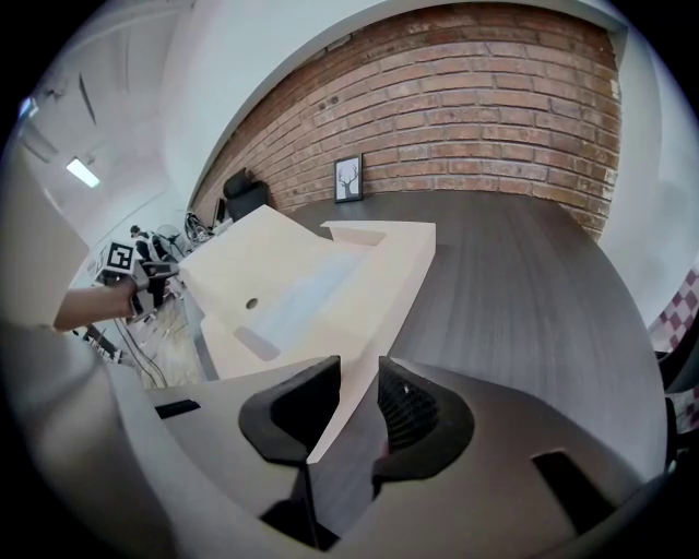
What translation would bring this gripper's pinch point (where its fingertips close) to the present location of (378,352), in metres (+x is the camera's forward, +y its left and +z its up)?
(0.028, -0.025, -0.011)

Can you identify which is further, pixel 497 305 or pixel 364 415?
pixel 497 305

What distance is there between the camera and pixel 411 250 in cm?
18.6

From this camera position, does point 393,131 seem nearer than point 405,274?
No

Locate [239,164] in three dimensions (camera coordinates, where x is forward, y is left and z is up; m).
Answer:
(0.986, 0.935, 0.910)

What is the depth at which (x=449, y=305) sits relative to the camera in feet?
0.60

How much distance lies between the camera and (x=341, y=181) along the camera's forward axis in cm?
67.9

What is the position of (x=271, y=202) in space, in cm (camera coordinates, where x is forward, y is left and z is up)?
(109.0, 64.5, 57.3)

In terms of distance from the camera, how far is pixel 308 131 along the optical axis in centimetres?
61.5

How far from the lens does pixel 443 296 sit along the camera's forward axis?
0.20 meters

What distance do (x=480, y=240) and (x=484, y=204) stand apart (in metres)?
0.22

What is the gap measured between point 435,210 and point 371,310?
1.323 ft

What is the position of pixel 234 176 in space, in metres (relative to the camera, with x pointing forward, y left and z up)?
(0.956, 0.933, 0.777)

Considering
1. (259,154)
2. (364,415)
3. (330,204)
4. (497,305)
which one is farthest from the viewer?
(259,154)

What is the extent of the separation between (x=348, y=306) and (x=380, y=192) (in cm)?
67.6

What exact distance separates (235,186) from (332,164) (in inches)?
34.20

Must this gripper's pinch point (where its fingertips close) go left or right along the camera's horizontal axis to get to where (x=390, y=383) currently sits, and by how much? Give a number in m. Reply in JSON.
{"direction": "right", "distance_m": 0.026}

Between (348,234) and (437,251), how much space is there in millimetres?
158

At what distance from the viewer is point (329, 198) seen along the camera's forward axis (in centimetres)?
83.0

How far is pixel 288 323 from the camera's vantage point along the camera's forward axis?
0.651 ft

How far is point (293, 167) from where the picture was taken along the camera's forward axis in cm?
80.1

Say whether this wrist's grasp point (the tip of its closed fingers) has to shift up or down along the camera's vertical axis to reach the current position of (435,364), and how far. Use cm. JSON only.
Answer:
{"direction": "down", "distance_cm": 2.9}

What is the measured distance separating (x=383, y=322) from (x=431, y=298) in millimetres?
97

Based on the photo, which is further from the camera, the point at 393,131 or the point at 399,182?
the point at 399,182

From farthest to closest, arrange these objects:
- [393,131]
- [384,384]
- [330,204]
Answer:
[330,204] → [393,131] → [384,384]

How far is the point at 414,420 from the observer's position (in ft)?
0.20

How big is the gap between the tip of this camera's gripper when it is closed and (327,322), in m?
0.04
